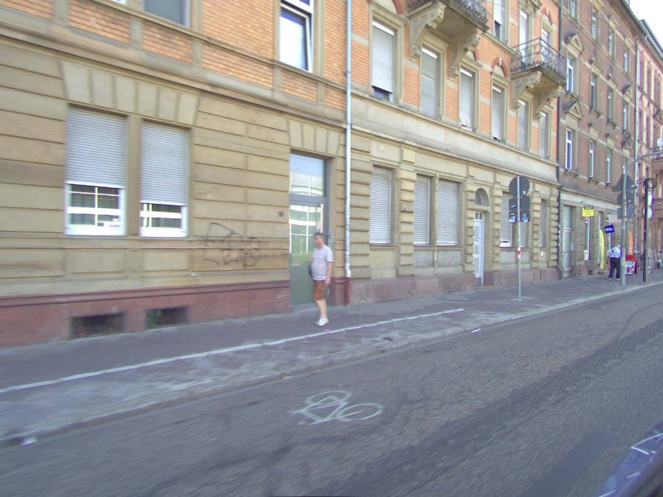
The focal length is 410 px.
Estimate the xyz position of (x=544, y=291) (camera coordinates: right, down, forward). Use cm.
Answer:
(686, 132, 1362)

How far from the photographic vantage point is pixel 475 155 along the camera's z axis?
13.5 m

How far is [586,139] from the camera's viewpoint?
20856mm

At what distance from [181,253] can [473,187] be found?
9816 millimetres

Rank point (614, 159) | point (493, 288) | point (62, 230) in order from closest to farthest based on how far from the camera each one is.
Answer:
point (62, 230), point (493, 288), point (614, 159)

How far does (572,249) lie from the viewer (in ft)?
65.8

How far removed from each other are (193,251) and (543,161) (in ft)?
50.9

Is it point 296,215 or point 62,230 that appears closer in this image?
point 62,230

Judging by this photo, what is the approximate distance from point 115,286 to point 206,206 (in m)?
1.98

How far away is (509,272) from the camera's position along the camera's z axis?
15.1 metres

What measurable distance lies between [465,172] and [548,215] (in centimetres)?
704

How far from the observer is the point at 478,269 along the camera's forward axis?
14.5 meters

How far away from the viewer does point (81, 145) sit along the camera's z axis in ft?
20.1

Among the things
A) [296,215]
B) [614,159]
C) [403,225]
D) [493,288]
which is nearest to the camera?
[296,215]

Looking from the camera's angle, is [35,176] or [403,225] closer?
[35,176]

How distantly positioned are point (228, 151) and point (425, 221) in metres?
6.73

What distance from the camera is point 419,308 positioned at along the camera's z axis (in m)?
9.60

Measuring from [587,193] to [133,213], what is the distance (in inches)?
839

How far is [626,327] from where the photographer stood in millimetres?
8077

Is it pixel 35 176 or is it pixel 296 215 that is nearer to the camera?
pixel 35 176

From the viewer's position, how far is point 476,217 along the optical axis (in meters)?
14.4

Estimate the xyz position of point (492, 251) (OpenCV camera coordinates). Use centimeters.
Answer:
(561, 10, 1464)

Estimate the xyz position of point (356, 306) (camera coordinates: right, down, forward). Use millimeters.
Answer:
(552, 1273, 9395)
